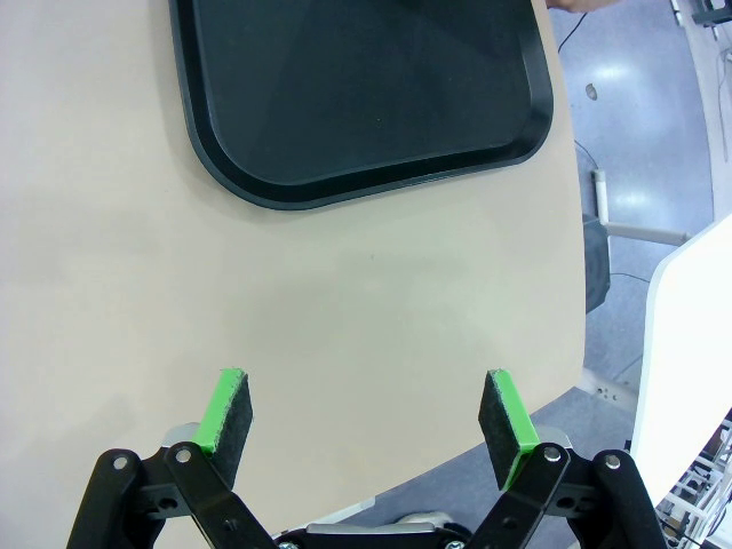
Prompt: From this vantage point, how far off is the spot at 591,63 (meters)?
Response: It's 1.382 m away.

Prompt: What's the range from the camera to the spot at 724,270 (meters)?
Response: The spot at 724,270 sits about 0.570 m away.

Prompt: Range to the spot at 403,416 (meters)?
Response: Roughly 0.300 m from the viewpoint.

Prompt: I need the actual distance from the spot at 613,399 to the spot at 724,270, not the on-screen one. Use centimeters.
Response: It's about 33.6 cm.

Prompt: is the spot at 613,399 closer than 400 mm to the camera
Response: no

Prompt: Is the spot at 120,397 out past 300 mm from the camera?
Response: no

